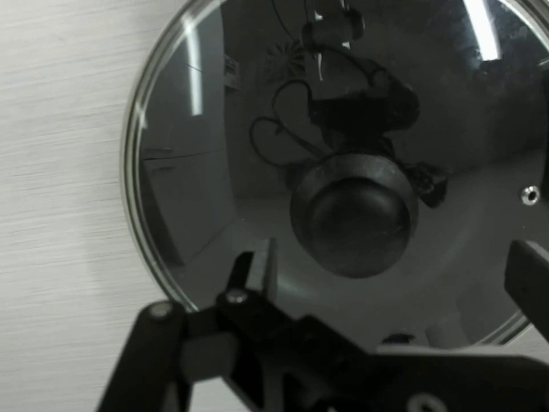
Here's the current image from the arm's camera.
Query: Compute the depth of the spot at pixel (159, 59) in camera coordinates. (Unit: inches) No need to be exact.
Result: 9
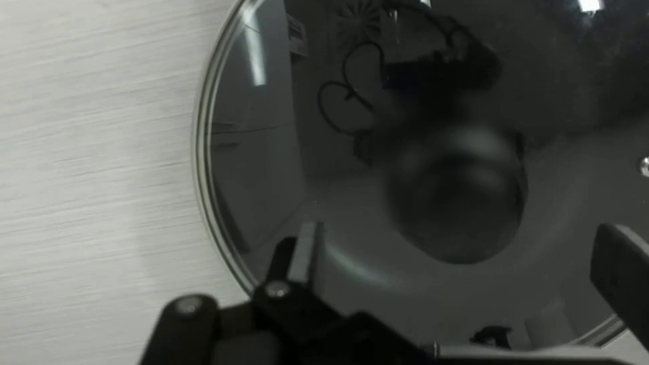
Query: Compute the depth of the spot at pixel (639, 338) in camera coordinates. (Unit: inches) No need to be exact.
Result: 5
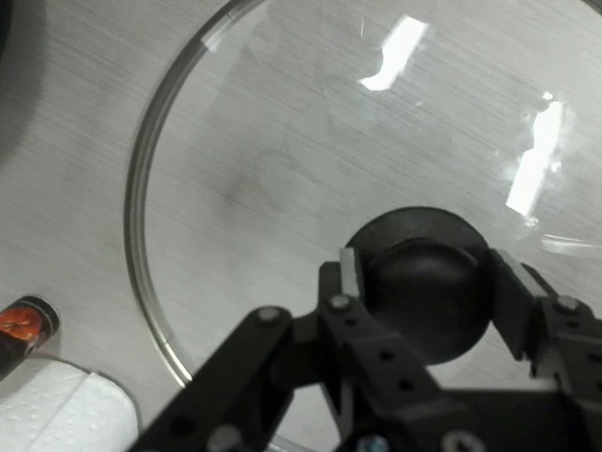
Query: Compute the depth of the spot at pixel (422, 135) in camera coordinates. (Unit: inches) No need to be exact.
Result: 11
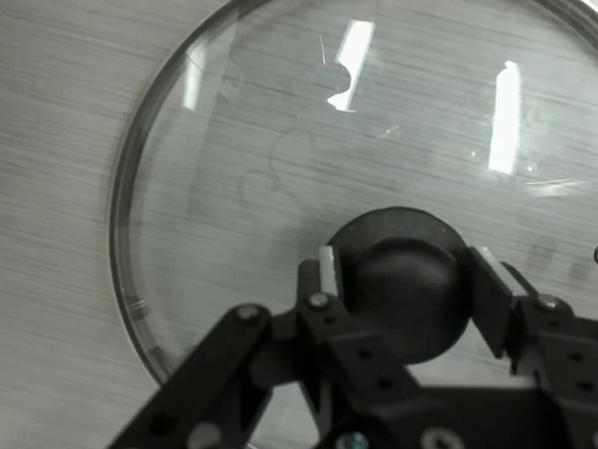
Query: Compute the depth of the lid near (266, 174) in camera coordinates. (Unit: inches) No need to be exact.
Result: 8
